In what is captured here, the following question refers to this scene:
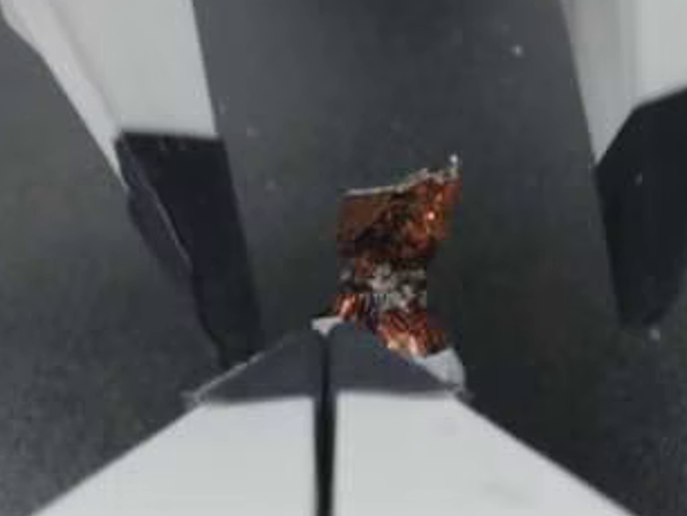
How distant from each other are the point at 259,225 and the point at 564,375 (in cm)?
10.6

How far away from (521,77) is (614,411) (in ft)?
0.409

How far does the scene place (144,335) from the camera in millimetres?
411

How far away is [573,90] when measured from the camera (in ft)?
1.457

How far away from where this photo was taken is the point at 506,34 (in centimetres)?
46.4

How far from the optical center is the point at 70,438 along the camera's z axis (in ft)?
1.289

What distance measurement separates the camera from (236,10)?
489mm

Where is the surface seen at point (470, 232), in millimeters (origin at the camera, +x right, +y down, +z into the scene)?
(37, -7, 416)

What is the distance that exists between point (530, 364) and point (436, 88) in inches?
4.27

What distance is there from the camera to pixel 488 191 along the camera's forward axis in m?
0.425

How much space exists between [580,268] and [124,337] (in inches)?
5.16

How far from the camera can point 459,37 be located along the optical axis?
466 mm

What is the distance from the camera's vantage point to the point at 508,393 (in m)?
0.381

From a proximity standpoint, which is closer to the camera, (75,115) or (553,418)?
(553,418)

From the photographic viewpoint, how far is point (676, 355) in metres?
0.381

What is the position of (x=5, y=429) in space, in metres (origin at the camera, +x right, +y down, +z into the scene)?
(-0.095, 0.048, 0.398)

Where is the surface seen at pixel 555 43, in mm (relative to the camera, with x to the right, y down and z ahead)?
(66, -67, 457)

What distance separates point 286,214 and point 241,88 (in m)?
0.057

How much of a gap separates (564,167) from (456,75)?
0.052 metres
